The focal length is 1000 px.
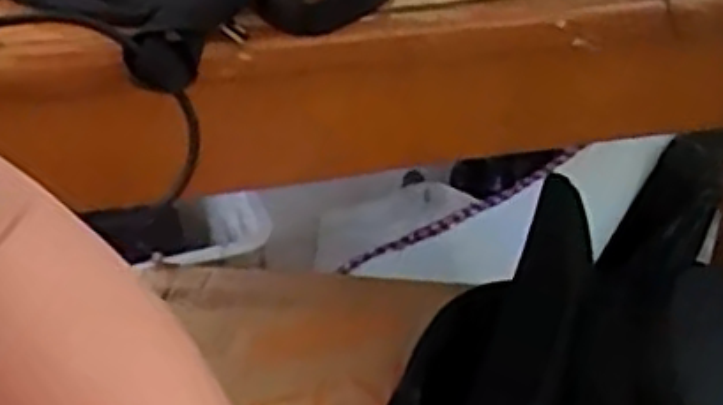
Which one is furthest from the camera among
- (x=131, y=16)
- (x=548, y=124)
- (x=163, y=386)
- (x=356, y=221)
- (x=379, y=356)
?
(x=356, y=221)

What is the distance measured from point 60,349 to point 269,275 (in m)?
0.509

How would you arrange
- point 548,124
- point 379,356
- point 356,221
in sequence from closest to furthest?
point 548,124
point 379,356
point 356,221

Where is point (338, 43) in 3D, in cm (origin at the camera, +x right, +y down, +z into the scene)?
(-1.2, -8.5, 54.0)

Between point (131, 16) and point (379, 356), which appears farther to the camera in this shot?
point (379, 356)

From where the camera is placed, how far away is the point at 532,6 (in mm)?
560

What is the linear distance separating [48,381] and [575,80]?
37.7 centimetres

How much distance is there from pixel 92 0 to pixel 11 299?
25.6 centimetres

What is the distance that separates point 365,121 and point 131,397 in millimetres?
295

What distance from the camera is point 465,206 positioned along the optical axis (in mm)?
1134

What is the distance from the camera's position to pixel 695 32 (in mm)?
571

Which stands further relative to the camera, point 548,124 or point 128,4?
point 548,124

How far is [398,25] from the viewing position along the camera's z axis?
545 millimetres

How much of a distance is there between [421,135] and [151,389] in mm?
317

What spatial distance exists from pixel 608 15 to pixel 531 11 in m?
0.045

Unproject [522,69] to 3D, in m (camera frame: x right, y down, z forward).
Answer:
(0.093, -0.076, 0.569)

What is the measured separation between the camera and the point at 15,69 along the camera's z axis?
0.530m

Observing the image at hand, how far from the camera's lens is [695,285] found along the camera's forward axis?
0.633 m

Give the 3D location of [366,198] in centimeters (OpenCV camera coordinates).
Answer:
(0.8, -0.5, 124.4)

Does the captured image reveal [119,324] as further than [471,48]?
No

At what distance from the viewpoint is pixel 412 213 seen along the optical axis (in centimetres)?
118.9

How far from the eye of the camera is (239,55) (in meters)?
0.530

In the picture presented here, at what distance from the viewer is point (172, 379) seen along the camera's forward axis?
1.001 feet
